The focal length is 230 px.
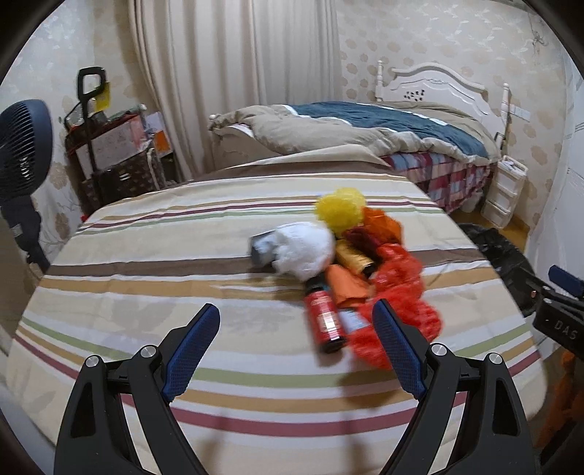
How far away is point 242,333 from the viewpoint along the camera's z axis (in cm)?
18.5

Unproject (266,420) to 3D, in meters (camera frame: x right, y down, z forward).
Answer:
(-0.019, 0.126, 0.125)

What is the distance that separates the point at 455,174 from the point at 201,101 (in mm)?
1912

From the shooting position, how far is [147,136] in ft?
3.909

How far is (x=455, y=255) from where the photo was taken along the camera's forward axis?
0.241 meters

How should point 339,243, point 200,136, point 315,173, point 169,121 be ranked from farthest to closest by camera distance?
point 200,136, point 169,121, point 315,173, point 339,243

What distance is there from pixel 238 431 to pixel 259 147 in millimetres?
863

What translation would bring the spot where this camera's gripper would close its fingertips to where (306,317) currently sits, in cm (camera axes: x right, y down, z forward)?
(1.2, 3.1, 6.6)

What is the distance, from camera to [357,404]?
13.1cm

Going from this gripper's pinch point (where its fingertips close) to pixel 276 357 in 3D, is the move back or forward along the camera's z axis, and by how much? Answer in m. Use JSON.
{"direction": "forward", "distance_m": 0.037}

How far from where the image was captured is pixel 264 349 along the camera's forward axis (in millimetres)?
173

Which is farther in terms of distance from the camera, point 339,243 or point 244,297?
point 339,243

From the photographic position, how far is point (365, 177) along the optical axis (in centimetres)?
42.3

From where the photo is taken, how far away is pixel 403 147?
1.955 ft

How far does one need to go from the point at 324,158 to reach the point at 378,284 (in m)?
0.343

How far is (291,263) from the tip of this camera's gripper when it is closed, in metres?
0.074

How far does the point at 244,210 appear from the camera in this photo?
343 mm

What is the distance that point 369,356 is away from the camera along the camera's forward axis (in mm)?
130

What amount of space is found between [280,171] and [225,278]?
287 millimetres

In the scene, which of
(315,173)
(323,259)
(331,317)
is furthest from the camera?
(315,173)

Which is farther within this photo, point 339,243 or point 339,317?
point 339,243

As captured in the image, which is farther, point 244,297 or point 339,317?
point 244,297

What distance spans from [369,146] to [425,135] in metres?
0.348

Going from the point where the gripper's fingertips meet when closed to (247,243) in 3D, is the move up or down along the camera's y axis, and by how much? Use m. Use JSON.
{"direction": "up", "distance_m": 0.037}

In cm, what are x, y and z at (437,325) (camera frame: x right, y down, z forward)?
(11.0, 6.1, 13.7)

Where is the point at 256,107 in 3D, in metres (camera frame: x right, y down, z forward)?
(-0.204, -0.763, 1.061)

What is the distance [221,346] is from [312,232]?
13.5cm
